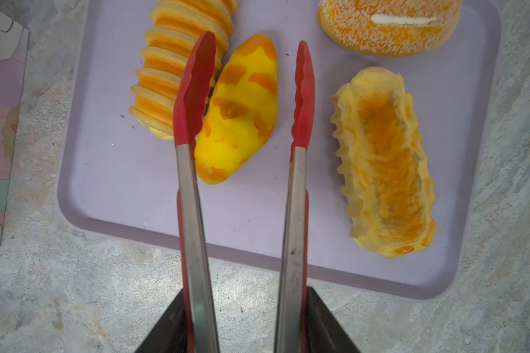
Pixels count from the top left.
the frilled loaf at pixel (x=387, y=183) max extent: 143 mm
